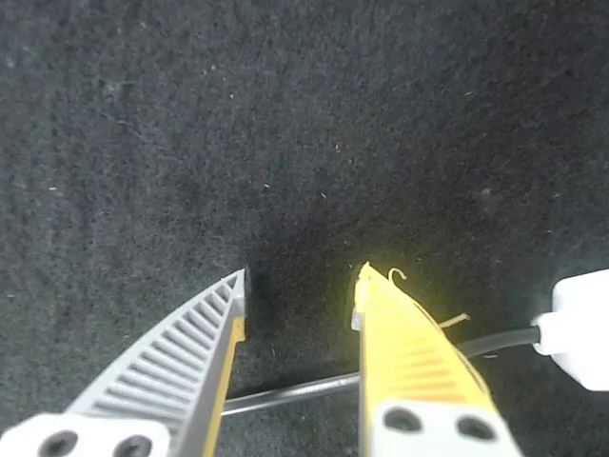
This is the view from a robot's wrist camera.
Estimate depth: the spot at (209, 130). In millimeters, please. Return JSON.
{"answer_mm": 118}
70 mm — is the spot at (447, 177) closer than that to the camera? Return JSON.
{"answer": false}
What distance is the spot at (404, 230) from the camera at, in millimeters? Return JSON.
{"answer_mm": 124}
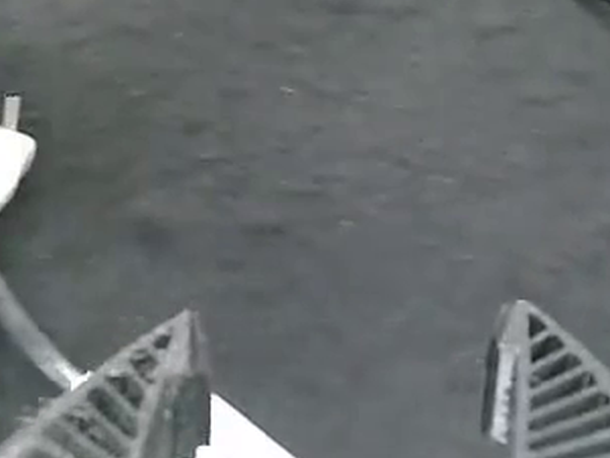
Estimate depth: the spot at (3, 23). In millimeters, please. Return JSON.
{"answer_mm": 244}
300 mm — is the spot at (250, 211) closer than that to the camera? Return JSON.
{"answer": true}
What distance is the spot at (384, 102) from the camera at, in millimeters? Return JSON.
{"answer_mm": 242}
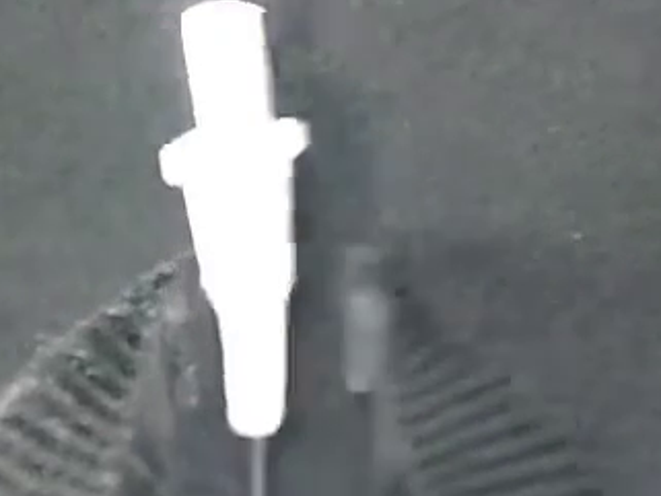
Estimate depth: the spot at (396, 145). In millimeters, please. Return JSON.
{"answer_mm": 123}
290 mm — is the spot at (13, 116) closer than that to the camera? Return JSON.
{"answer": true}
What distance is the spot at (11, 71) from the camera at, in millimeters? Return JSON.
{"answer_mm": 117}
